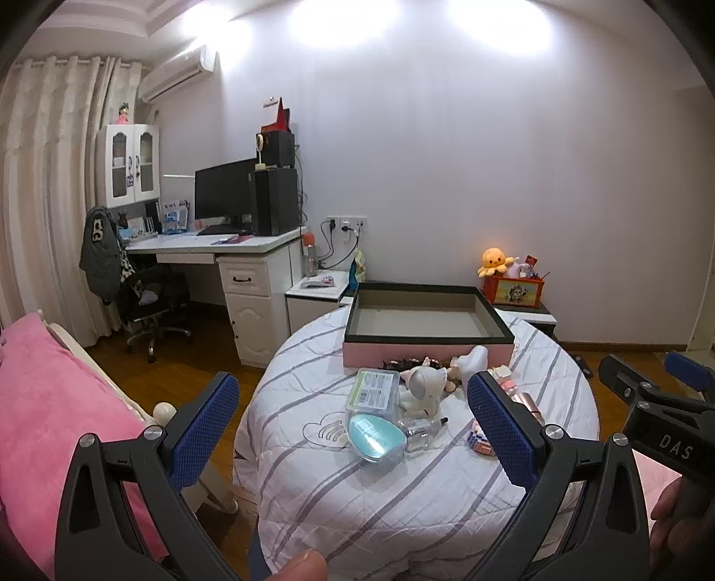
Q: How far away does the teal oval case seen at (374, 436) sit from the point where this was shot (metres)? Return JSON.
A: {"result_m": 0.26}
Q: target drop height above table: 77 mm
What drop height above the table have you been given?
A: The given drop height is 77 mm above the table.
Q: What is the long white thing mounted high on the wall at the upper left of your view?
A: It is a wall-mounted air conditioner.
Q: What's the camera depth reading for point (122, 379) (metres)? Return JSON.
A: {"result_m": 1.26}
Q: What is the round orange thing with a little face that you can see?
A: A plush toy.
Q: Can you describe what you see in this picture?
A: A bedroom with a pink-covered bed on the left, a white desk with a computer at the back, and a round cloth-covered surface in front holding an open box and assorted small items.
